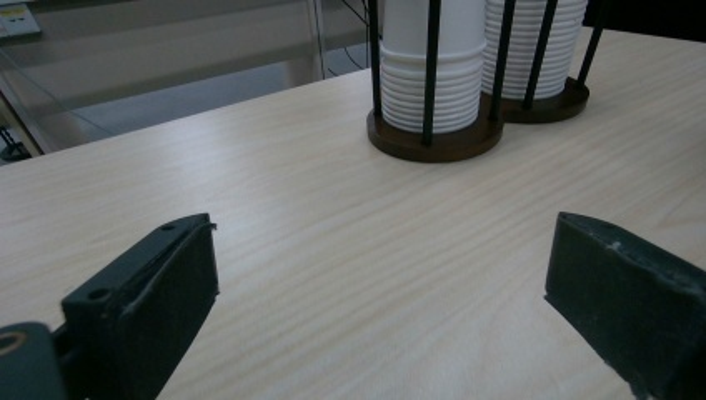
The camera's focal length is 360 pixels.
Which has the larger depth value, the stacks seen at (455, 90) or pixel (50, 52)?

pixel (50, 52)

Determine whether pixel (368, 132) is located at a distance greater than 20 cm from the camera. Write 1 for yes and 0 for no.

1

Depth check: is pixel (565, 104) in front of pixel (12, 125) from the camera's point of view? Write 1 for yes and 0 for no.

1

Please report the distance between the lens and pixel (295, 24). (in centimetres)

150.3

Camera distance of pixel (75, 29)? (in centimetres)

120.1

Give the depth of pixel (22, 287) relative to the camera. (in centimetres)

18.8

